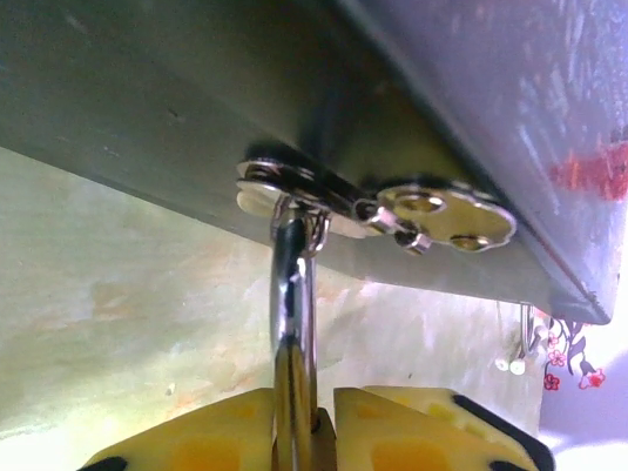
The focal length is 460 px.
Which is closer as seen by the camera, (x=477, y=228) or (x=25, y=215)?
(x=477, y=228)

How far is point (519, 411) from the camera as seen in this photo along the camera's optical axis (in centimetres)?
43.8

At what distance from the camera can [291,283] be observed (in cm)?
6.9

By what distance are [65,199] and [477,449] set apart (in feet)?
0.295

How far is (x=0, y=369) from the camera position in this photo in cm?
8.8

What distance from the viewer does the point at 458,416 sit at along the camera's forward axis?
15.6cm

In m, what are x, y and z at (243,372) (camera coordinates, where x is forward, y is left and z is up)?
(0.142, 0.022, -0.042)

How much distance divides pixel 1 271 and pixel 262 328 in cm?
7.8

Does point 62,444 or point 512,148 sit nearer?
point 512,148

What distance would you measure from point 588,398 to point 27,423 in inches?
24.63

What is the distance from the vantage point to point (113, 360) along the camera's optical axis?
10.7 cm

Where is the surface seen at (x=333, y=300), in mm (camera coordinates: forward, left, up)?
(177, -8, -25)

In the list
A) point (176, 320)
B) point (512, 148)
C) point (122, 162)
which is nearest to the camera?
point (512, 148)

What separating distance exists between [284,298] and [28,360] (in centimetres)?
6.1

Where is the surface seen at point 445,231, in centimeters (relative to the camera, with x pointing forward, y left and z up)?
(7.1, -2.0, 0.1)

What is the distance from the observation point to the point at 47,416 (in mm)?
96

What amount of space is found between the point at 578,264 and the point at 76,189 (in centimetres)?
10.6

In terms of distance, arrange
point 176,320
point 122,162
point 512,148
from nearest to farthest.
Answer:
point 512,148
point 122,162
point 176,320

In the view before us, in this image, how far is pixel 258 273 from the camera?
0.472 ft

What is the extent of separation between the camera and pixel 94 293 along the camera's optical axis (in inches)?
4.02

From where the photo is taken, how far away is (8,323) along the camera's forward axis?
0.290 feet

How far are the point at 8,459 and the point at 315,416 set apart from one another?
0.067 metres

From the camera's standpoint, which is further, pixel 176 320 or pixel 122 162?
pixel 176 320
